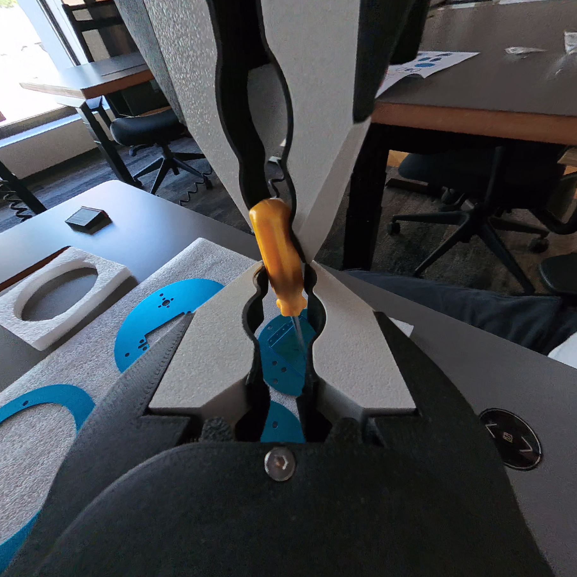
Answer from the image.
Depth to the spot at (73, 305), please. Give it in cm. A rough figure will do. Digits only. 28
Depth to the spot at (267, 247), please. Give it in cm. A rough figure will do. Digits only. 11
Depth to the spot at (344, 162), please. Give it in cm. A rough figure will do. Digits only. 8
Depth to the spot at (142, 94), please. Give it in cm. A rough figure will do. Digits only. 108
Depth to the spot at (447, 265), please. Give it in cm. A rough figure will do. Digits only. 118
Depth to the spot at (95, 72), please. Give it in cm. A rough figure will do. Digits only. 114
